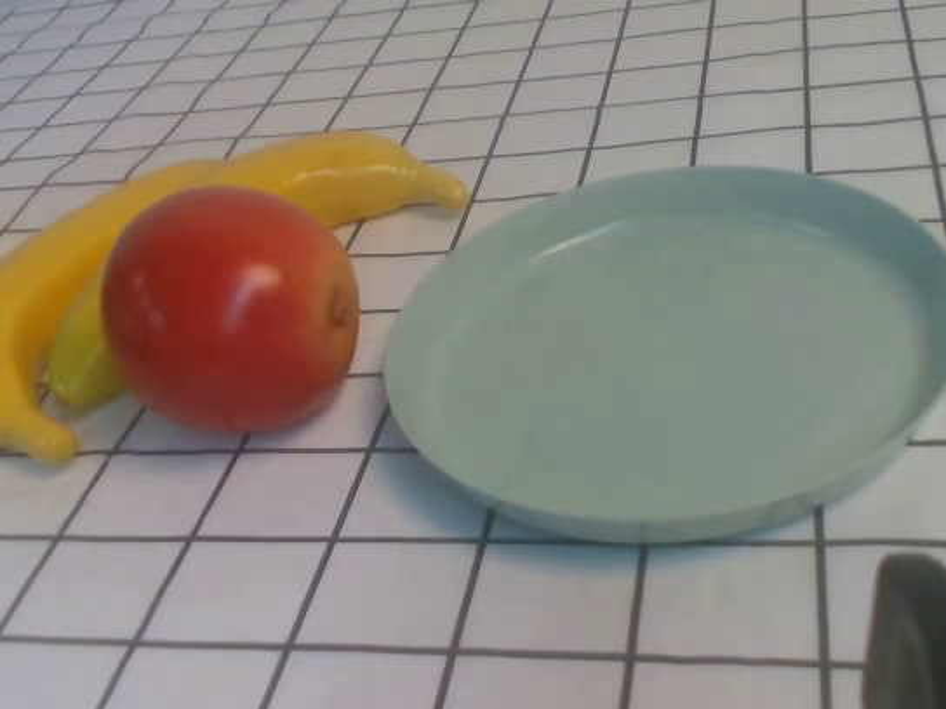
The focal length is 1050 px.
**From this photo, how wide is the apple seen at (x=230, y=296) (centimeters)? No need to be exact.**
8

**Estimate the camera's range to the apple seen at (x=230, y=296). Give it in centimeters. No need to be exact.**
32

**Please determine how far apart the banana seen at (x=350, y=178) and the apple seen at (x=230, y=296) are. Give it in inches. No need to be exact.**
6

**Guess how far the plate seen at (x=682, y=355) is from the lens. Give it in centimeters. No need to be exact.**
36

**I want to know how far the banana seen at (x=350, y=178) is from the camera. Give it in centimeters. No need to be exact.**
45

